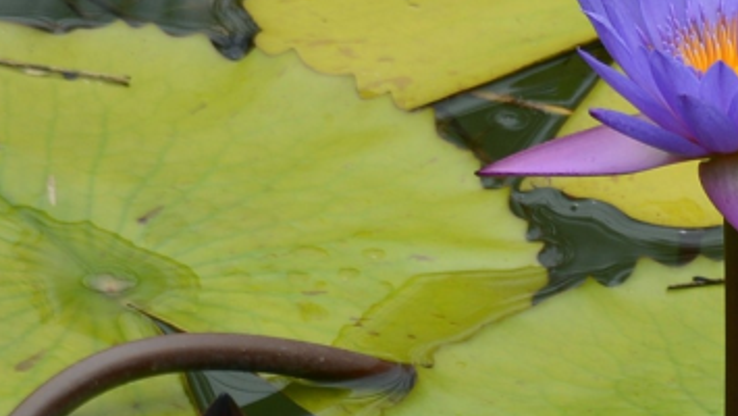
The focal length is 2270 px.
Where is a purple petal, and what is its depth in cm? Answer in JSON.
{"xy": [583, 157], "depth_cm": 48.4}
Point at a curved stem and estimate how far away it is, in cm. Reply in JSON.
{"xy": [144, 367], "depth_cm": 58.9}
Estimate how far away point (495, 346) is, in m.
0.628
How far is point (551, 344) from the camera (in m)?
0.627
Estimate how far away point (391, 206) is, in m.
0.666
